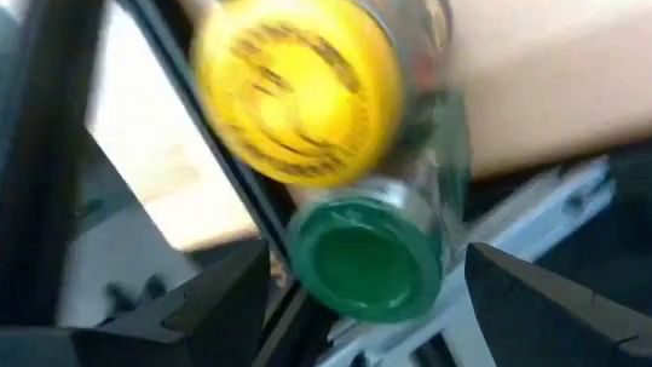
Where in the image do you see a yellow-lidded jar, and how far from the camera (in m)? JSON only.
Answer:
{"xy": [296, 80], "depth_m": 0.090}

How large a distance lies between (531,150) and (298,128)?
140 millimetres

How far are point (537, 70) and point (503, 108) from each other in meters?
0.021

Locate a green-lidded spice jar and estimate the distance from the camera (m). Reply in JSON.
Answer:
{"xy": [368, 254], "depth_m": 0.110}

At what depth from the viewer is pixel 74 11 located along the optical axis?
0.410ft

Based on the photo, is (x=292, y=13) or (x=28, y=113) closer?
(x=292, y=13)

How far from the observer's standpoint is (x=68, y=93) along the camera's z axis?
118mm

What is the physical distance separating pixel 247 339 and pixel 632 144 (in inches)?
7.18

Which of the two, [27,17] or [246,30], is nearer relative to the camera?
[246,30]

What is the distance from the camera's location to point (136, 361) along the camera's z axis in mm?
46

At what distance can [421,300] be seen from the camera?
11.0cm

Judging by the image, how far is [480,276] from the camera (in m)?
0.097

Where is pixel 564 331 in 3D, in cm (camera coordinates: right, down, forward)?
(4.1, 2.6, 6.7)

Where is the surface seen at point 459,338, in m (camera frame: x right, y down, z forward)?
(0.089, 0.103, 0.259)

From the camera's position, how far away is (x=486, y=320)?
0.305ft

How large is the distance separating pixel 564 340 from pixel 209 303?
0.204ft

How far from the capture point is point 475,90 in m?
0.183

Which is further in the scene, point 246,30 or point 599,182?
point 599,182

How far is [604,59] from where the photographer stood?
0.160 metres
